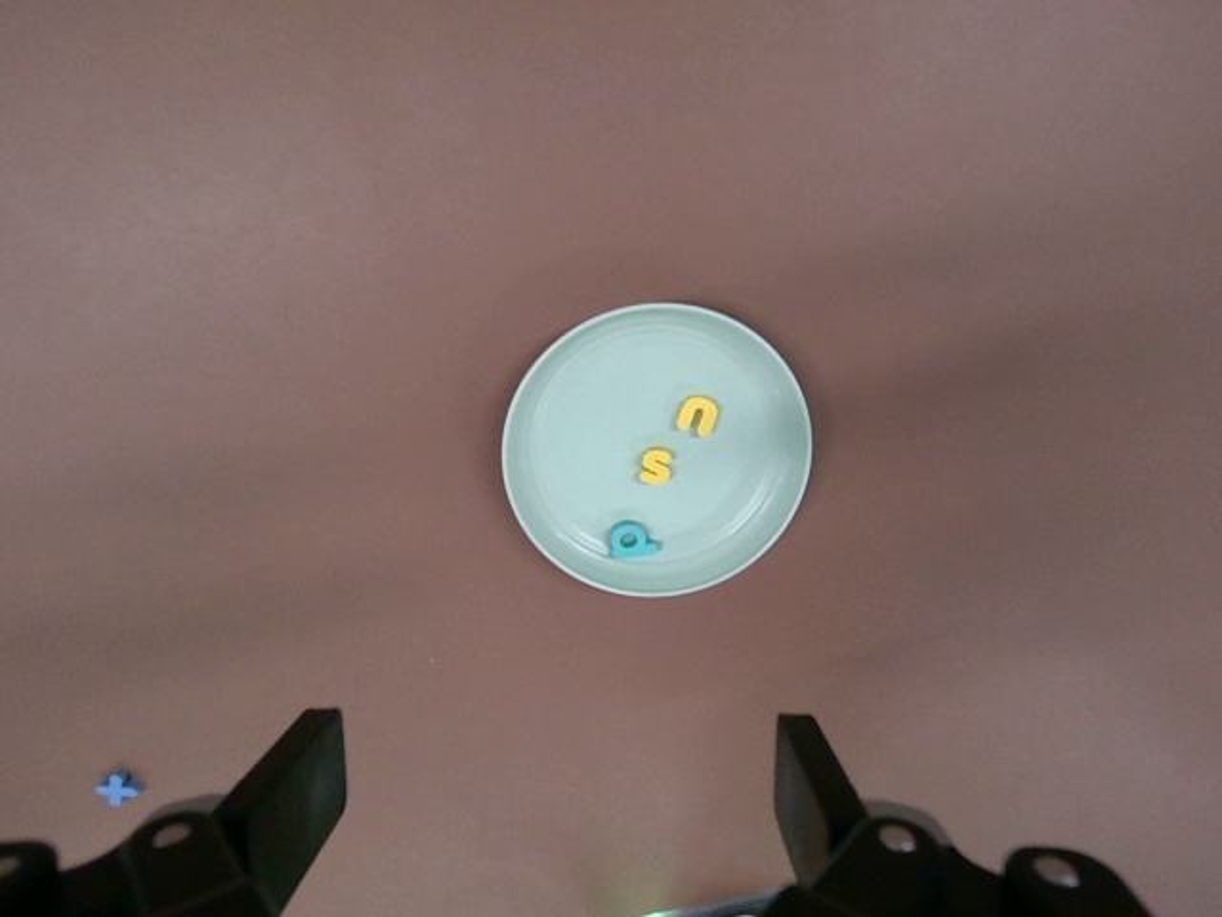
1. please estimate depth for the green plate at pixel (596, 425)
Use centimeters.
Close to 48.6 centimeters.
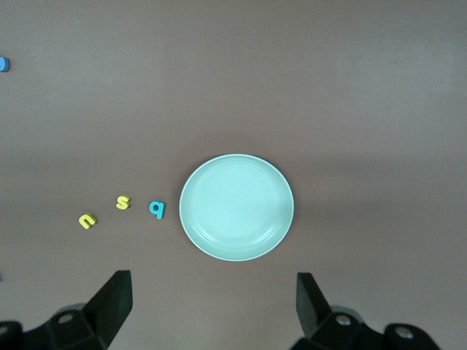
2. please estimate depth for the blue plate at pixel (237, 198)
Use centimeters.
Close to 50.8 centimeters.
